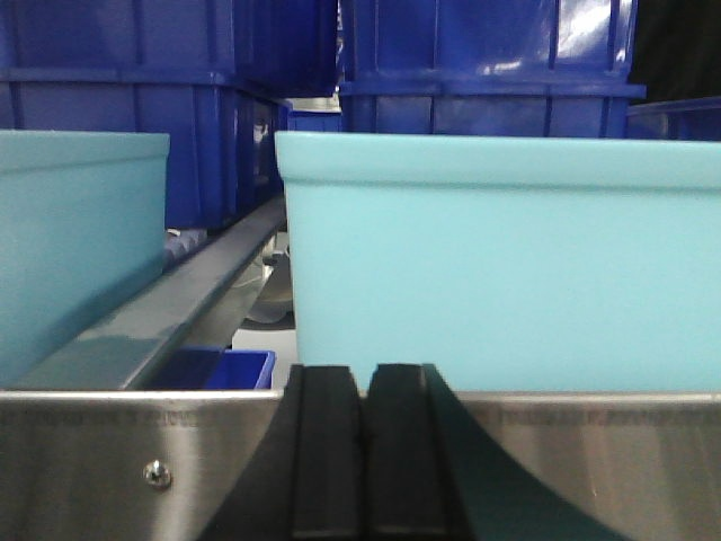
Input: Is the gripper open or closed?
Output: The gripper looks closed, with its dark fingers almost touching.
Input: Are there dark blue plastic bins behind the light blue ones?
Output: Yes, dark blue plastic bins are stacked behind the light blue ones.
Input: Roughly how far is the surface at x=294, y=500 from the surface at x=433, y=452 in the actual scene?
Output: 0.9 inches
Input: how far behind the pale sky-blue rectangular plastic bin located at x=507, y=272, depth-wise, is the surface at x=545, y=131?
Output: 17.0 inches
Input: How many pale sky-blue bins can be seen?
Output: Two pale sky-blue bins can be seen.
